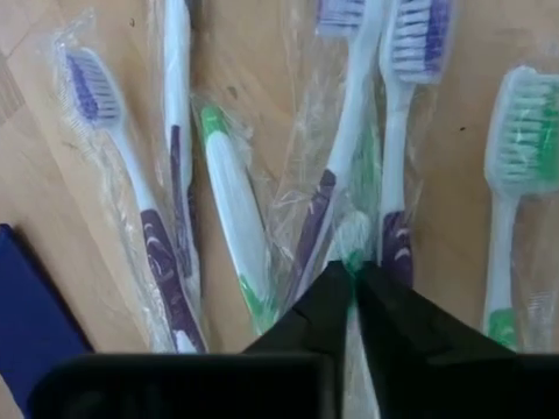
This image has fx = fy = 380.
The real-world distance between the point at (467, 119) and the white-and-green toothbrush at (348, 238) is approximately 46 millimeters.
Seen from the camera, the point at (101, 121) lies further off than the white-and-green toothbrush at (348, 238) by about 35 millimeters.
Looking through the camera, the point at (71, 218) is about 187 millimeters away.
